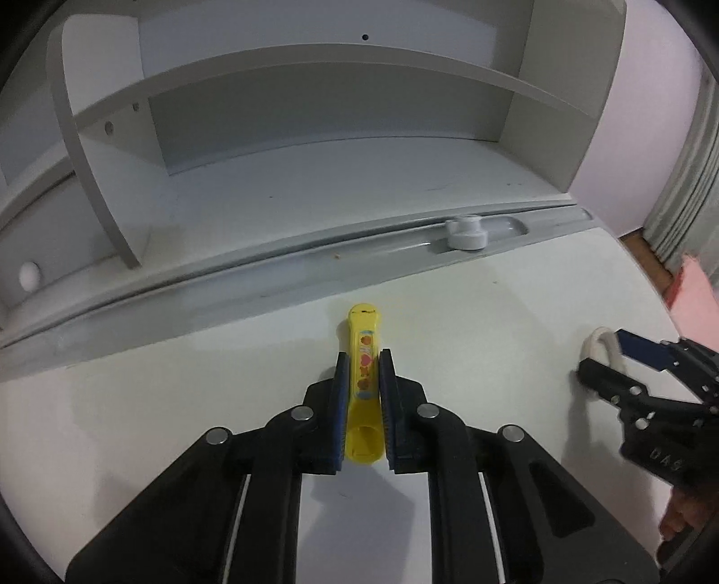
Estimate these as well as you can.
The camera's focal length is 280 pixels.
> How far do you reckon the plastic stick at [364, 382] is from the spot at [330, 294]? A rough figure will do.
59mm
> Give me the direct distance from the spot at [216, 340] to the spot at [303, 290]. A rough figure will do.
57mm
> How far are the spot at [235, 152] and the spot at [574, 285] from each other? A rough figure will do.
349mm
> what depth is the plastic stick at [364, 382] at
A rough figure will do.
112mm
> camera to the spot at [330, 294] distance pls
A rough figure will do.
154mm
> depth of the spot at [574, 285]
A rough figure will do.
176mm
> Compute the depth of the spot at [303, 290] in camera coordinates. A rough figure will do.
156mm
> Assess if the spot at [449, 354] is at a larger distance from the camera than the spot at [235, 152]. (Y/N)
N
